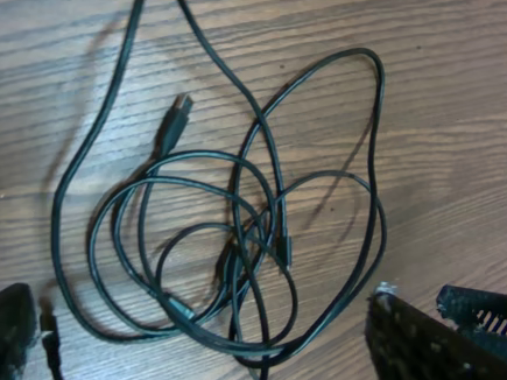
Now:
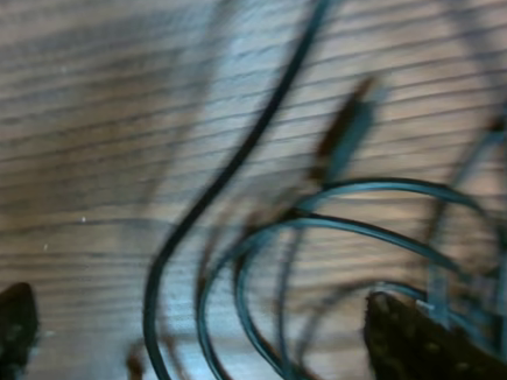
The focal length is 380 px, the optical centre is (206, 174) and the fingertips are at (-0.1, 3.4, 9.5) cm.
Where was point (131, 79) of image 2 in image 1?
[31, 101]
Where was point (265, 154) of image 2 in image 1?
[122, 145]
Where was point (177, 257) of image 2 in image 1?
[70, 218]
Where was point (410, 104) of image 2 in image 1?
[208, 110]
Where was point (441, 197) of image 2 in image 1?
[235, 165]
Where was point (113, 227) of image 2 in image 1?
[25, 200]
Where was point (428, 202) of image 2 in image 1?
[228, 168]
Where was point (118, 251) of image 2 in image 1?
[28, 216]
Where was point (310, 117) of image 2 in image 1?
[148, 120]
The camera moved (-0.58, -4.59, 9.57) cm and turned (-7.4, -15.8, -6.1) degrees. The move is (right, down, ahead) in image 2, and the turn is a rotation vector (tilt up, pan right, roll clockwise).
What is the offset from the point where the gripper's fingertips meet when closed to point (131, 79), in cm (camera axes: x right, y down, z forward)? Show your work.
In image 1: (31, 101)
Lens distortion: small
Without the rotation = (31, 101) rotated by (7.4, 15.8, 6.1) degrees = (153, 44)
Shift in y = 44 - 79 = -35 px
Pixels from centre = 44 - 174 = -130 px
Depth = (focal length * move down - pixels from centre * move ahead) / shift = (380 * (-4.59) - (-130) * 9.57) / (-35) = (-1744.2 - (-1244.1)) / (-35) = -500.1 / (-35) = 14.3 cm
Right of the camera = (x - centre x) * depth / focal length = (131 - 206) * 14.3 / 380 = -2.8 cm
Down from the camera = (y - centre y) * depth / focal length = (79 - 174) * 14.3 / 380 = -3.6 cm
From the fingertips = (right, down, depth) - fingertips = (-2.8, -3.6, 14.3) - (-0.1, 3.4, 9.5) = (-2.7, -7.0, 4.8) cm
Is that point where the fingertips would close? no
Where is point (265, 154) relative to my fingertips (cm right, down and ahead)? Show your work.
In image 1: (122, 145)
Lens distortion: small
Without the rotation = (122, 145) rotated by (7.4, 15.8, 6.1) degrees = (234, 93)
Shift in y = 93 - 154 = -61 px
Pixels from centre = 93 - 174 = -81 px
Depth = (focal length * move down - pixels from centre * move ahead) / shift = (380 * (-4.59) - (-81) * 9.57) / (-61) = (-1744.2 - (-775.17)) / (-61) = -969.03 / (-61) = 15.9 cm
Right of the camera = (x - centre x) * depth / focal length = (265 - 206) * 15.9 / 380 = 2.5 cm
Down from the camera = (y - centre y) * depth / focal length = (154 - 174) * 15.9 / 380 = -0.8 cm
From the fingertips = (right, down, depth) - fingertips = (2.5, -0.8, 15.9) - (-0.1, 3.4, 9.5) = (2.6, -4.2, 6.4) cm
Is that point where the fingertips would close? no
